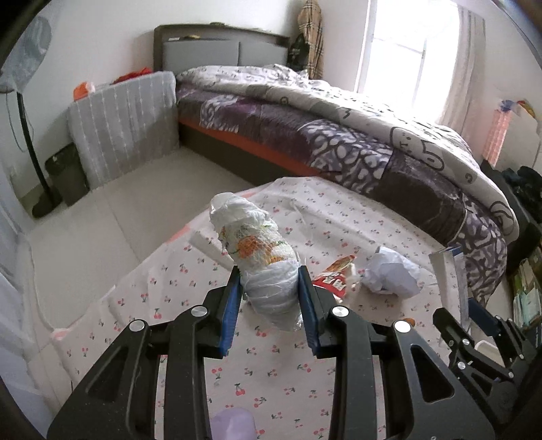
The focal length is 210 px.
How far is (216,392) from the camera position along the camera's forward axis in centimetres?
18.4

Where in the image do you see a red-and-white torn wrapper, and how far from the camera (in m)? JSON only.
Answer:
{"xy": [334, 279], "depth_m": 0.266}

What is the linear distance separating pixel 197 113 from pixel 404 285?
1087 millimetres

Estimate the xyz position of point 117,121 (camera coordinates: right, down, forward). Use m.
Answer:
(-0.792, -0.519, 0.762)

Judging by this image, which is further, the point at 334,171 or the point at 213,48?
the point at 213,48

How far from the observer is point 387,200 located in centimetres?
50.3

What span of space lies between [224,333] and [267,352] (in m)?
0.207

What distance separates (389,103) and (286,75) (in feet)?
4.413

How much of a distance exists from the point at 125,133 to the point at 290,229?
3.451 feet

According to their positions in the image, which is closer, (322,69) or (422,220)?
(422,220)

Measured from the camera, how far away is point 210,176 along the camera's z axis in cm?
98.2

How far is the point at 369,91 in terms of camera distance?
1982 millimetres

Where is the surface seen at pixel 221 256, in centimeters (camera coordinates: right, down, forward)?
(-8.1, 5.6, 33.3)

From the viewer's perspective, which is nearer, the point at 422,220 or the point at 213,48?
the point at 422,220

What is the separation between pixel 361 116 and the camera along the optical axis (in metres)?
0.612

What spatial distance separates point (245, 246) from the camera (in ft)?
0.361

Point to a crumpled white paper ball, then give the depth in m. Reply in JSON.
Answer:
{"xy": [393, 276], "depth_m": 0.262}

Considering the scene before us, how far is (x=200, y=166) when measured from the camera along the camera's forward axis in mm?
1047

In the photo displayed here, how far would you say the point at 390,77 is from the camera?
1699 mm
